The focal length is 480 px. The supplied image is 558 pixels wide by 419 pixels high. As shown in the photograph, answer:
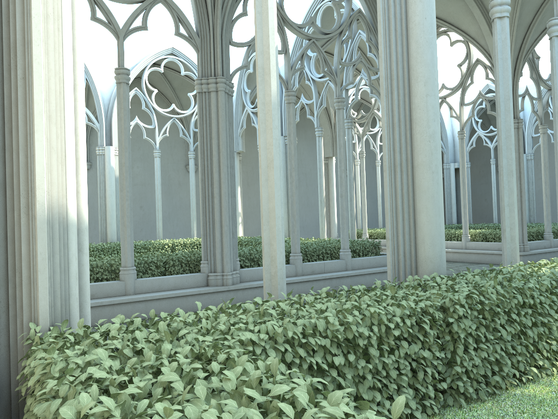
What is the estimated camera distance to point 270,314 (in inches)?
131

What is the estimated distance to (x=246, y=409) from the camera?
155cm

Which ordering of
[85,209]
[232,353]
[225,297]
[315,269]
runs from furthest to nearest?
1. [315,269]
2. [225,297]
3. [85,209]
4. [232,353]

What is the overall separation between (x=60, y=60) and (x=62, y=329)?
1.65 m

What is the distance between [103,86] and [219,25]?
9243 millimetres

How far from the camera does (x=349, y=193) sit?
497 inches

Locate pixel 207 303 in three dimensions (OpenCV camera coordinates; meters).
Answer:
(-1.22, 1.60, 8.23)

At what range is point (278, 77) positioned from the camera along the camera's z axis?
4097mm

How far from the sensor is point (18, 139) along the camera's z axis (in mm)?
2844

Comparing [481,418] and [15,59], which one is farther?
[481,418]

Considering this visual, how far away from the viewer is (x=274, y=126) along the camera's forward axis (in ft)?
13.0

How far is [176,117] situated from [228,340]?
1555 centimetres

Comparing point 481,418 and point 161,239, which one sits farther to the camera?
point 161,239

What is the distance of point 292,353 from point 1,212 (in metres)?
1.91

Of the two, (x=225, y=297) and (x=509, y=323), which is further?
(x=225, y=297)

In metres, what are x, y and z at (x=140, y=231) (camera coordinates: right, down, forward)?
(-5.93, 0.92, 20.66)

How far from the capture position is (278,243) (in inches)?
156

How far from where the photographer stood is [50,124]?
9.55 ft

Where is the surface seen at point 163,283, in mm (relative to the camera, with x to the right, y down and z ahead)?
(-1943, 1254, 8147)

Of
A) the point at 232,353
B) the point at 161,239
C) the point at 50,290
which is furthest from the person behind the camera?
the point at 161,239

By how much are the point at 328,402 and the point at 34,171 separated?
218cm

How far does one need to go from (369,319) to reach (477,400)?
4.31 feet

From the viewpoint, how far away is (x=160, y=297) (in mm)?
7755
